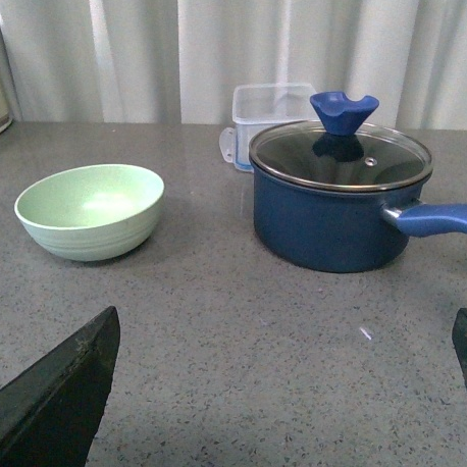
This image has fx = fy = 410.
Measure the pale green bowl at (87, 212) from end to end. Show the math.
Physical size: about 12.4 cm
Edges: (15, 212), (160, 212)
Apparent size = 160 - 15 = 145 px
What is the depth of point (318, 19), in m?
0.65
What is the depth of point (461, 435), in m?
0.23
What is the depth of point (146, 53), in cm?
69.9
